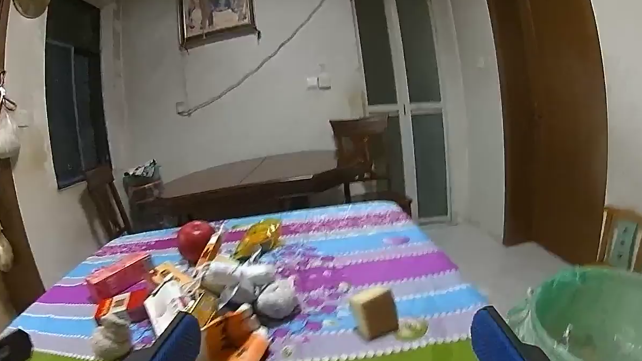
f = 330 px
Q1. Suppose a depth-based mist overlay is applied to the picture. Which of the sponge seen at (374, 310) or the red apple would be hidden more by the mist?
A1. the red apple

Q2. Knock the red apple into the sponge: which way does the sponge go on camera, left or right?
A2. right

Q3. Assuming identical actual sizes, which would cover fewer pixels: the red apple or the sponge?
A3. the red apple

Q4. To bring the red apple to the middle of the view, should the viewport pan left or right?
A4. left

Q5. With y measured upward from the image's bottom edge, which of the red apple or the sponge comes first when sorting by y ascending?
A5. the sponge

